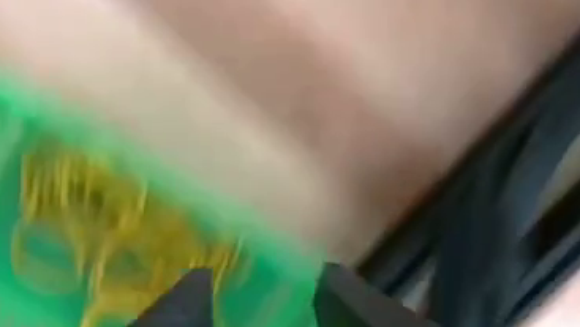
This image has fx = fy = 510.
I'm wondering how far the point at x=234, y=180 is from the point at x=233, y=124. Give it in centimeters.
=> 2.5 cm
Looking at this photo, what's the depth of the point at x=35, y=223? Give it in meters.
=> 0.207 m
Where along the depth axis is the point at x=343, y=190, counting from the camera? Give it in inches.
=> 9.4 in
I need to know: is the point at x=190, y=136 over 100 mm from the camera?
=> yes
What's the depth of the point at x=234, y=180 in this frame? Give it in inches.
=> 8.9 in
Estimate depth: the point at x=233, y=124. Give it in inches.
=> 8.7 in
